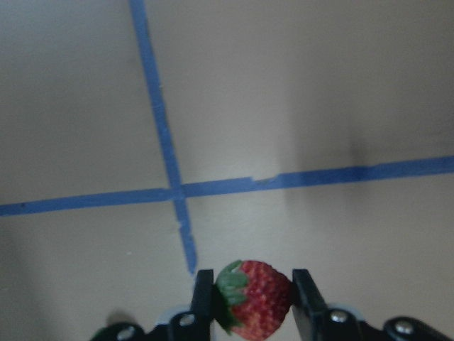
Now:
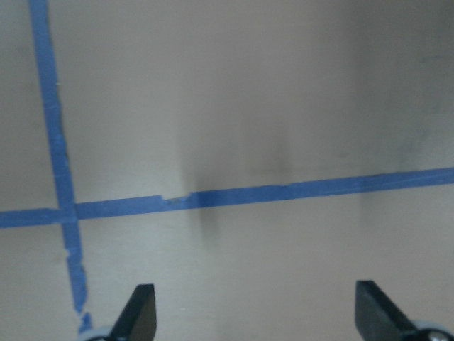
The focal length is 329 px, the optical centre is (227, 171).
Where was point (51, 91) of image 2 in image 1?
[156, 92]
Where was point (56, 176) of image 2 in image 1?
[166, 163]
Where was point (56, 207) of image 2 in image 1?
[168, 187]
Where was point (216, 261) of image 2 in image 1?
[305, 236]
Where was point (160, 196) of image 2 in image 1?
[251, 177]
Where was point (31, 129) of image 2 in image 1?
[145, 125]
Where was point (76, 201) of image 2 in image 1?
[183, 182]
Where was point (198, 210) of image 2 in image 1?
[286, 190]
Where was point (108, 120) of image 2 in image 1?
[203, 113]
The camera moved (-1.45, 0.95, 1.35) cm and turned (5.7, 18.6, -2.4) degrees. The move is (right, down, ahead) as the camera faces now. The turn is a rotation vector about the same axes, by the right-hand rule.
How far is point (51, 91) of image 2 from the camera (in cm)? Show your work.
Match in image 1: (156, 92)
Lens distortion: small
Corrected for the turn = (156, 92) rotated by (-5.7, -18.6, 2.4) degrees = (37, 112)
Shift in y = 112 - 91 = 21 px
Pixels from centre = 112 - 171 = -59 px
Depth = (focal length * move down - pixels from centre * move ahead) / shift = (329 * 0.95 - (-59) * 1.35) / 21 = (312.55 - (-79.65)) / 21 = 392.2 / 21 = 18.7 cm
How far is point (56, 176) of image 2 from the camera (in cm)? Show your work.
Match in image 1: (166, 163)
Lens distortion: small
Corrected for the turn = (166, 163) rotated by (-5.7, -18.6, 2.4) degrees = (43, 192)
Shift in y = 192 - 176 = 16 px
Pixels from centre = 192 - 171 = 21 px
Depth = (focal length * move down - pixels from centre * move ahead) / shift = (329 * 0.95 - 21 * 1.35) / 16 = (312.55 - 28.35) / 16 = 284.2 / 16 = 17.8 cm
